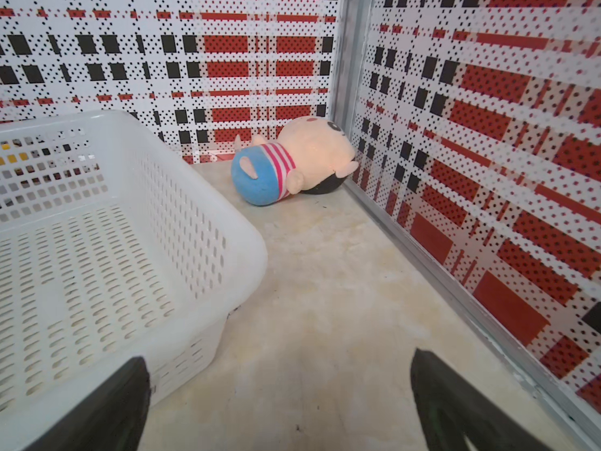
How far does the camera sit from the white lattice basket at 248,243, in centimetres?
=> 15.8 cm
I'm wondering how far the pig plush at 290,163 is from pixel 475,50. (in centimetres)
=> 22.2 cm
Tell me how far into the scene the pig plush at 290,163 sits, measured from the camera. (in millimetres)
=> 353 mm
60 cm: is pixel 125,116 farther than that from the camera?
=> no
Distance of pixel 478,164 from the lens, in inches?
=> 12.2 in
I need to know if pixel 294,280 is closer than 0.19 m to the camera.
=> no
